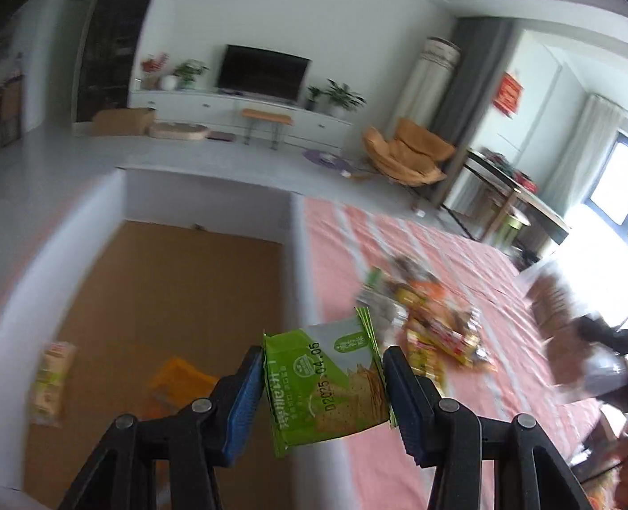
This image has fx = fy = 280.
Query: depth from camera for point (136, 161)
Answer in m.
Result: 1.664 m
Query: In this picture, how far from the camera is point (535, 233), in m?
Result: 2.549 m
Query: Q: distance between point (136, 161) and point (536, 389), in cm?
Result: 241.5 cm
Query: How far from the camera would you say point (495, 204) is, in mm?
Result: 1898 mm
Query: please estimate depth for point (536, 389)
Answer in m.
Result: 0.366 m
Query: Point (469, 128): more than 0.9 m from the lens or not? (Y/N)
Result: Y
